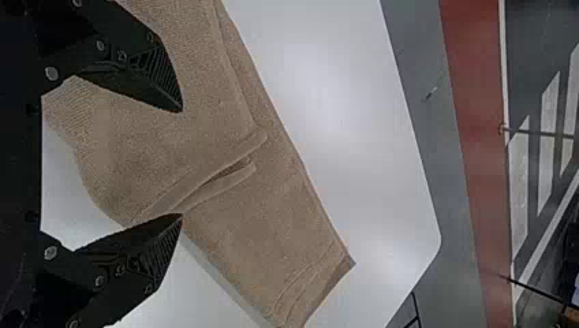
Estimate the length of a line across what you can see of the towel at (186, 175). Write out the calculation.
Physical size ~ 20.6 cm
Edges: (108, 215), (282, 127)
Apparent size = sqrt((282 - 108)**2 + (215 - 127)**2) = 195 px
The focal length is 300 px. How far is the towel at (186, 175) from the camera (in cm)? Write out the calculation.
Distance = focal length * physical size / apparent size = 300 * 20.6 / 195 = 31.7 cm
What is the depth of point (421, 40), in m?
1.835
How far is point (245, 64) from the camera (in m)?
0.322
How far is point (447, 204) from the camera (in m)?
2.502
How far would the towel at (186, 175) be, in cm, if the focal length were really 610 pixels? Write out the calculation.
Distance = focal length * physical size / apparent size = 610 * 20.6 / 195 = 64.4 cm
